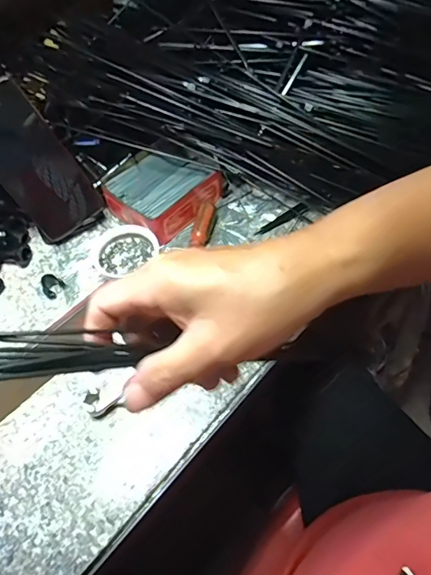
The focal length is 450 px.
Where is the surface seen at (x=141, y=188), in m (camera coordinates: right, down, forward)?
(-0.090, -0.121, 0.553)

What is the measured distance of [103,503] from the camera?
0.39 m

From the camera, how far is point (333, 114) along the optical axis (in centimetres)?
53.4

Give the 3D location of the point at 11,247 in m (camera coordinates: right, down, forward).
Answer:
(-0.237, -0.047, 0.525)

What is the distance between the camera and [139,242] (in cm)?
53.2

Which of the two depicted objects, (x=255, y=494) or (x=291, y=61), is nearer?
(x=291, y=61)

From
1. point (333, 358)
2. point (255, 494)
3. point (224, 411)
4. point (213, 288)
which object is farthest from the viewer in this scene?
point (255, 494)

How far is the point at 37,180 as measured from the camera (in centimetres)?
104.7

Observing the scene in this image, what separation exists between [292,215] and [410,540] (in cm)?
36.8

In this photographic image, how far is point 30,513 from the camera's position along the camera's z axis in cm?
38.3

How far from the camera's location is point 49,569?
1.181 feet

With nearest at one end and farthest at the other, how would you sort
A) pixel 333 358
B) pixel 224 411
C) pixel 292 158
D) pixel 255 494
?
pixel 224 411, pixel 292 158, pixel 333 358, pixel 255 494

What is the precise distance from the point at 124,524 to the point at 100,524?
21 mm

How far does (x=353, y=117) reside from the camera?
0.53 m

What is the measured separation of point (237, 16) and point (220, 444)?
78.0cm

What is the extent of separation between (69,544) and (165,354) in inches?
9.85

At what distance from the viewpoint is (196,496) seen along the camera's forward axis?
3.077 ft

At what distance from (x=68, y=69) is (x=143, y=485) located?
50.4 cm

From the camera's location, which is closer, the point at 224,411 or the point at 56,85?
the point at 224,411

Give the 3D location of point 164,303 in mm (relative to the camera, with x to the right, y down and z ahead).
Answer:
(-24, 8, 216)

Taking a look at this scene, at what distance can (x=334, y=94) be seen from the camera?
0.55m

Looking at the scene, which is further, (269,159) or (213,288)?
(269,159)

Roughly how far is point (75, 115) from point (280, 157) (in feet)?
0.86
